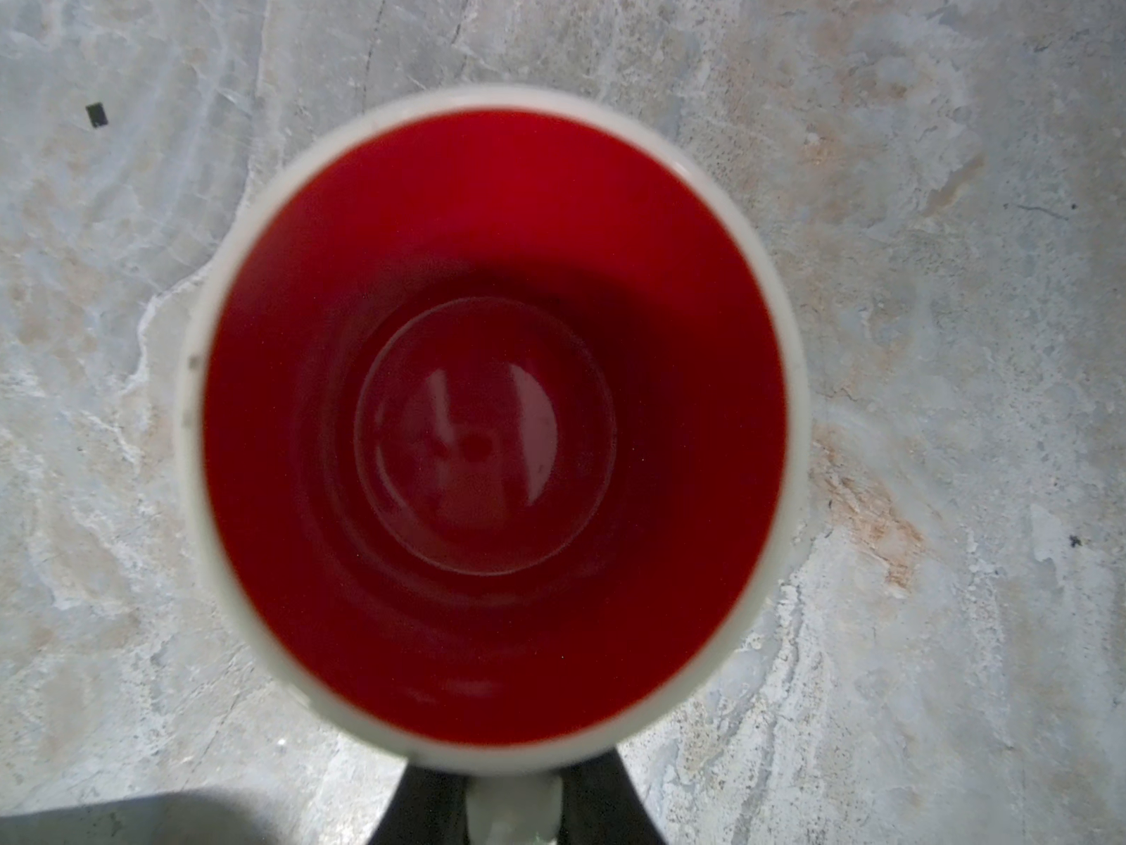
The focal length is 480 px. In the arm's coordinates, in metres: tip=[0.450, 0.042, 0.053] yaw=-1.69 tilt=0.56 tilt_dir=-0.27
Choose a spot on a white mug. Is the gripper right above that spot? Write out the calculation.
White mug: pixel (496, 410)
Spot straight below the gripper: (507, 689)
Error right in the picture: about 0.000 m
Error up in the picture: about 0.055 m
Picture right, in the arm's axes = (cos(yaw), sin(yaw)) = (cos(-1.69), sin(-1.69)) = (-0.119, -0.993)
Picture up, in the arm's axes = (-sin(yaw), cos(yaw)) = (0.993, -0.119)
Move = error right * picture right + error up * picture up = 0.000 * (-0.119, -0.993) + 0.055 * (0.993, -0.119) = (0.055, -0.007) m
Target = tip + move = (0.450, 0.042) + (0.055, -0.007) = (0.505, 0.035) m
Distance to move = sqrt(0.055^2 + (-0.007)^2) = 0.055 m
Lined up (within 0.02 m)? 0.055 >= 0.02, so no
